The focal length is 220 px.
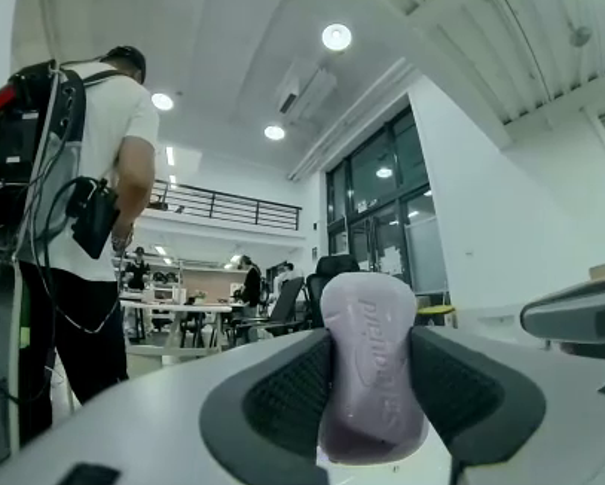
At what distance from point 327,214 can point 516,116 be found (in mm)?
4756

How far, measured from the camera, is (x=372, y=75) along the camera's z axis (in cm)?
374.6

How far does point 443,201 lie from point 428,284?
134.2 cm

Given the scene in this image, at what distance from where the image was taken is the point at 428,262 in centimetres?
313.0

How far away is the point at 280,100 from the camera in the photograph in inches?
172.66

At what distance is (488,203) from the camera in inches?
79.92

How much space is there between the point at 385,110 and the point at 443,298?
366.4 cm

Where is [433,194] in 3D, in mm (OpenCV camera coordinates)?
(1850, -687, 2781)

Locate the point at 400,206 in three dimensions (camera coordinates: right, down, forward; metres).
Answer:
(1.720, -0.642, 3.665)

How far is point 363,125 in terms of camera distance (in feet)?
14.156

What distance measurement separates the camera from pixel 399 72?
311.9cm

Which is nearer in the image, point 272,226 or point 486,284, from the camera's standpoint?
point 486,284

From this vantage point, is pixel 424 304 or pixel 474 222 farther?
pixel 424 304

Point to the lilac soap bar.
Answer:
(369,339)

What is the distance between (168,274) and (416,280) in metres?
5.366

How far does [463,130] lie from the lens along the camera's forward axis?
2.316 metres

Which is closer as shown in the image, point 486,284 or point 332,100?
point 486,284

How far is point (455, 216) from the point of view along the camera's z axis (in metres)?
2.447
